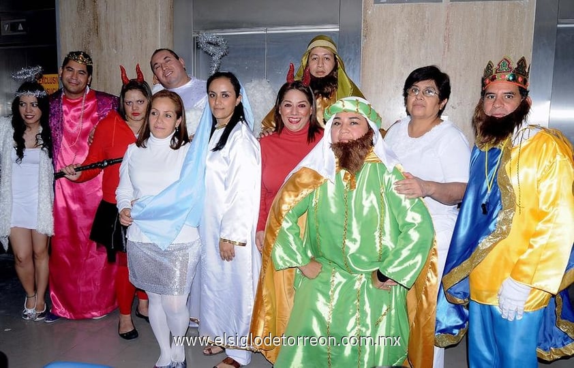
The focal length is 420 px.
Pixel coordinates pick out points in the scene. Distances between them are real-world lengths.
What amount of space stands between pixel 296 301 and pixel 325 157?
85cm

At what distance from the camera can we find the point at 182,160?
2850mm

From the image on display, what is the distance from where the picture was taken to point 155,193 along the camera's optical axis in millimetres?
2795

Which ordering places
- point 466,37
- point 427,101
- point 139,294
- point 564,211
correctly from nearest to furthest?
point 564,211
point 427,101
point 139,294
point 466,37

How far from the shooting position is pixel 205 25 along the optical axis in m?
5.55

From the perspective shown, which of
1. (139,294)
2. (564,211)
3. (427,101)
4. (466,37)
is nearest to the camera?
(564,211)

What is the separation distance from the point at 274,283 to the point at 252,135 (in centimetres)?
103

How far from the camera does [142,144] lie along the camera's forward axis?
2.85m

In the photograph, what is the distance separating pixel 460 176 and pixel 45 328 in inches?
145

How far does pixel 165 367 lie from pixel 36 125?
2443mm

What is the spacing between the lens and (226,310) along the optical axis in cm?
298

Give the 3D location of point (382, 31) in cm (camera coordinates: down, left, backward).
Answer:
(-176, -109, -487)

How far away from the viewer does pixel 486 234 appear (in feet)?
7.42

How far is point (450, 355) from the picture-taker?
349cm

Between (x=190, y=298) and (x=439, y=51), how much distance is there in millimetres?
3715

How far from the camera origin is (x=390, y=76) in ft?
16.2

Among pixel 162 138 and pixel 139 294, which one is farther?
pixel 139 294

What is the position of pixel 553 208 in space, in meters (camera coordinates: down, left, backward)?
(0.12, -1.31, -2.08)

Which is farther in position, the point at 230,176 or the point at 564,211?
the point at 230,176

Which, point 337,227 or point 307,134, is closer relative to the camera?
point 337,227

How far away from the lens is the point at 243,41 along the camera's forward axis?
5.51 metres

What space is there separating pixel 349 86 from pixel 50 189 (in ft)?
9.35

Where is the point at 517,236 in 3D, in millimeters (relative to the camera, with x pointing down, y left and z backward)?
(270, -1190, -2188)
